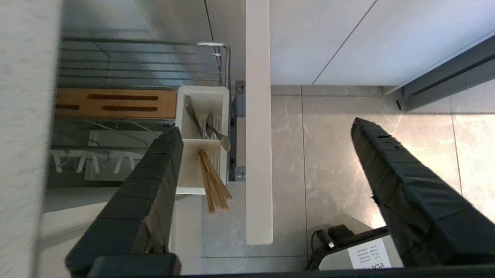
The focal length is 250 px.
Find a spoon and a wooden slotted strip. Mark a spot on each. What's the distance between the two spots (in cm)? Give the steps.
Spoon: at (210, 125), depth ≈ 43.7 cm
Wooden slotted strip: at (116, 102), depth ≈ 40.0 cm
Difference in the image plane ≈ 15.1 cm
Depth difference = 43.7 - 40.0 = 3.7 cm
Distance = sqrt(difference in the image plane^2 + depth difference^2) = sqrt(15.1^2 + 3.7^2) = 15.5 cm
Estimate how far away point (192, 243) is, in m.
0.68
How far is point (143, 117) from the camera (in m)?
0.39
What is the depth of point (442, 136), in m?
0.97
